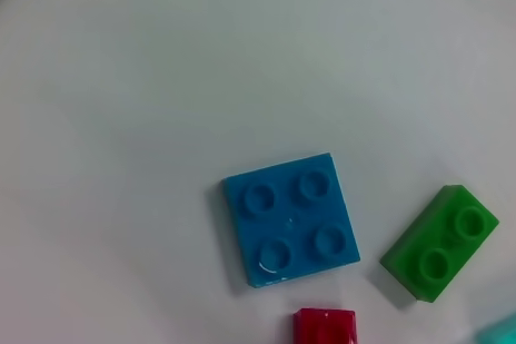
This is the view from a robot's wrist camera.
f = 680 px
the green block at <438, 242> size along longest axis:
0.03 m
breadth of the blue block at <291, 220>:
0.03 m
